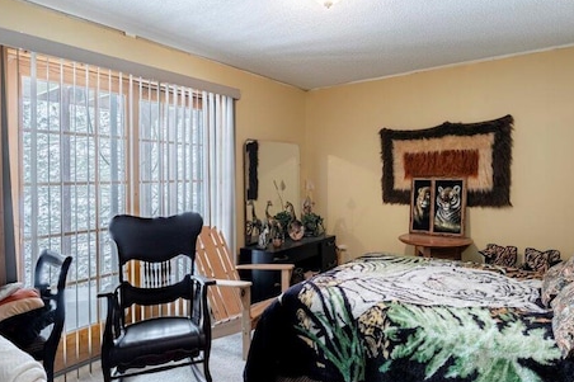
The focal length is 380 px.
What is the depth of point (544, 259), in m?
3.264
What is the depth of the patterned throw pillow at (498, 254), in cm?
347.9
